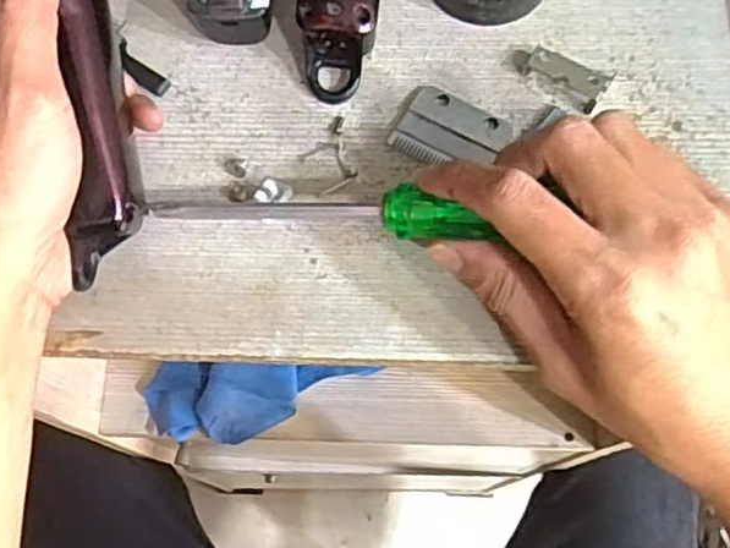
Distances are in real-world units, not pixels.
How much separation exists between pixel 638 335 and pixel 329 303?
0.409 feet

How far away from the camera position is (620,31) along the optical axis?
0.357 m

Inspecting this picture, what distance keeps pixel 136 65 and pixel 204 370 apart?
0.276 meters

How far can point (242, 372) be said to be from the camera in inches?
22.30

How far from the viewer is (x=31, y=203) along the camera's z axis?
260 mm

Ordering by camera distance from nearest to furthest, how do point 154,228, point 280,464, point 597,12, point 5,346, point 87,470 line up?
point 5,346, point 154,228, point 597,12, point 87,470, point 280,464

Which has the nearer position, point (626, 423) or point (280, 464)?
point (626, 423)

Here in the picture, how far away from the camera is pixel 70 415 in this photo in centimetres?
51.1

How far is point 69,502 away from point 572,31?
54.4cm

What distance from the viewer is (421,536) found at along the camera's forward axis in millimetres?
1117

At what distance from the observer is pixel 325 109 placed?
0.345 m

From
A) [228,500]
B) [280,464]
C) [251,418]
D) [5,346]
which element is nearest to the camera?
[5,346]

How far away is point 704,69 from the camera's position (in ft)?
1.145

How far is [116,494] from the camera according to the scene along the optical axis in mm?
642

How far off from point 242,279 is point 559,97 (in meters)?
0.164

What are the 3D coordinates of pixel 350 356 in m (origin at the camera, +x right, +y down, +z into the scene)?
(-0.006, 0.034, 0.311)

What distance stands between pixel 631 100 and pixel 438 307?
131 millimetres

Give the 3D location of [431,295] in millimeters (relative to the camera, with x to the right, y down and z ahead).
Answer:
(27, 9, 317)

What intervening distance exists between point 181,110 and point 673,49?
0.747 feet

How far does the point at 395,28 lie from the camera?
0.358 m

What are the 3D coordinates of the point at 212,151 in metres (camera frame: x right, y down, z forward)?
(-0.069, -0.056, 0.340)

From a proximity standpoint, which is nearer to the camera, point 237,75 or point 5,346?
point 5,346

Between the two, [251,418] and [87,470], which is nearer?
[251,418]
